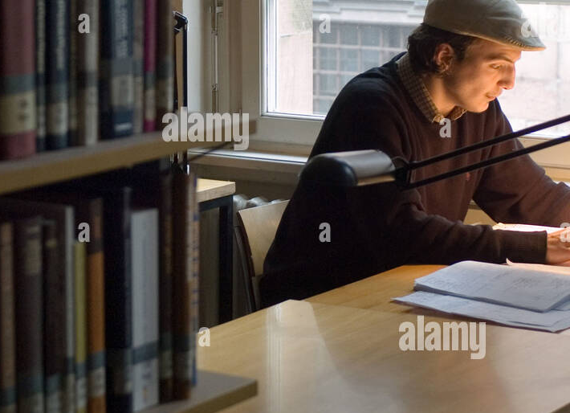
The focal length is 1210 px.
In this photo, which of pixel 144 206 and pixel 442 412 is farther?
pixel 442 412

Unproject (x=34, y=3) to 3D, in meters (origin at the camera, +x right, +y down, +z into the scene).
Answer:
(-0.27, -0.22, 1.27)

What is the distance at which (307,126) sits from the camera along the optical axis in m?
3.77

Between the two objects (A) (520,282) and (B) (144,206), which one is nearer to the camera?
(B) (144,206)

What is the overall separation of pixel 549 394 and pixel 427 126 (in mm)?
1171

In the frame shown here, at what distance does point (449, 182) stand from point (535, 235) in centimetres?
44

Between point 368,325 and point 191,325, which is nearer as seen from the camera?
point 191,325

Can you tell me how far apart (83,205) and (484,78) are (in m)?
1.69

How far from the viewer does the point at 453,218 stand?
3066mm

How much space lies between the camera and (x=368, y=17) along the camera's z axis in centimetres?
365

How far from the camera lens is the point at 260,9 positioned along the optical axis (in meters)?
3.77

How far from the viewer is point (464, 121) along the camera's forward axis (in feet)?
10.1

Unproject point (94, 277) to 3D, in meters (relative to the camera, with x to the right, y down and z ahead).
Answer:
(-0.22, 0.08, 1.37)

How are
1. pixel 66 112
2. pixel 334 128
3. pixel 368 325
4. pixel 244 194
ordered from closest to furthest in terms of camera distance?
pixel 66 112
pixel 368 325
pixel 334 128
pixel 244 194

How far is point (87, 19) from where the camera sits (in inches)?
52.2

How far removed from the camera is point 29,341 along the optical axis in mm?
1301

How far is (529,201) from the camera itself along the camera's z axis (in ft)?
10.3

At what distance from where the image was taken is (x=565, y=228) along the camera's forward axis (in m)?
2.65

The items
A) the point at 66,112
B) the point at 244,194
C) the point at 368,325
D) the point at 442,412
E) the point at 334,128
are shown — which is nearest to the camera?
the point at 66,112

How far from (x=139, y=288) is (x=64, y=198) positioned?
14 centimetres

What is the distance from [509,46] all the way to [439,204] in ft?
1.39

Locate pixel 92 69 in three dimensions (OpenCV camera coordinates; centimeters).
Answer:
(-21, -15, 134)

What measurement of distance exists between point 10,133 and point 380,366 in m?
0.93
